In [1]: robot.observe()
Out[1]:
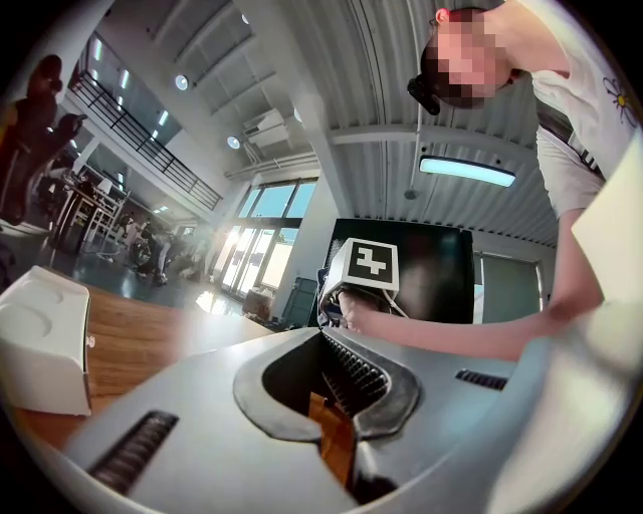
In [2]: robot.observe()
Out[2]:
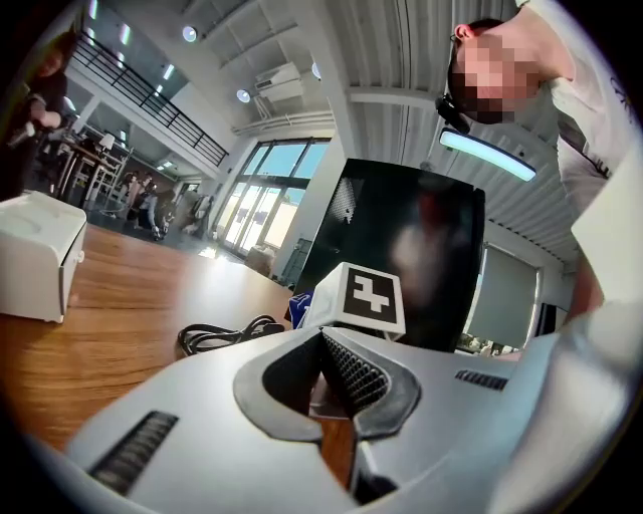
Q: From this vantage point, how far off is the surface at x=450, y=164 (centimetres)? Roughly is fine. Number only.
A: 161
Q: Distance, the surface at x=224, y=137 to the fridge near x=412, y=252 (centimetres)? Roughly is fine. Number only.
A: 764
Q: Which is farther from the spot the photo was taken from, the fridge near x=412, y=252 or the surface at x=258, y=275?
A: surface at x=258, y=275
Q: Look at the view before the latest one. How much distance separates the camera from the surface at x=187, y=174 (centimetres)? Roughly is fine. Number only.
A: 418
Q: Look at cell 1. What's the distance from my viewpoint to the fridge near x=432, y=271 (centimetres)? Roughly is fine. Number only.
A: 31
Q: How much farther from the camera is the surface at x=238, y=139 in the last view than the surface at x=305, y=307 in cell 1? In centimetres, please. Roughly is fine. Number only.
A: 230
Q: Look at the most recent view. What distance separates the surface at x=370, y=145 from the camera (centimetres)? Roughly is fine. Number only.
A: 200
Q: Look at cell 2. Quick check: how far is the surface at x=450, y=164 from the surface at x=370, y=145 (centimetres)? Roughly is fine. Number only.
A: 125
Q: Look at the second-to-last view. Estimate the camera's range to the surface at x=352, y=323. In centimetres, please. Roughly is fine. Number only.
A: 20
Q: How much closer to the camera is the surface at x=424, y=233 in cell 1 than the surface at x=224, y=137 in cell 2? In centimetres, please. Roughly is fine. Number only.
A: 428
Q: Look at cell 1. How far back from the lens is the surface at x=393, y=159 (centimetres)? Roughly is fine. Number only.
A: 175
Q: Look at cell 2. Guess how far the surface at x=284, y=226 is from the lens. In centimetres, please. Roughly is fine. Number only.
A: 394
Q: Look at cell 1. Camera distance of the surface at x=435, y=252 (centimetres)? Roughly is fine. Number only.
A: 32
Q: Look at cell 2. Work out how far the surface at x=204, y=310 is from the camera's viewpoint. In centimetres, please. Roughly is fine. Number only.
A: 29
